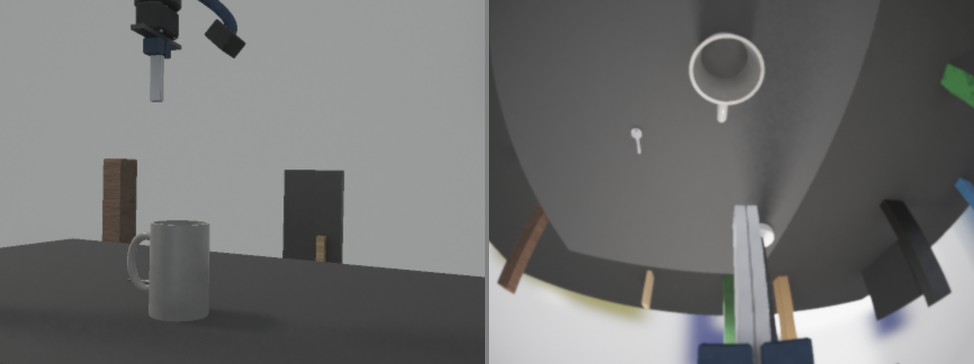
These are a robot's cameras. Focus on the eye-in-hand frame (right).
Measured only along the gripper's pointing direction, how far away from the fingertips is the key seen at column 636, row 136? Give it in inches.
9.4
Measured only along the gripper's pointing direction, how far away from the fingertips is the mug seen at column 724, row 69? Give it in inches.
9.5
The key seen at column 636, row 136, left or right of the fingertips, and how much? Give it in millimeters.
left 154
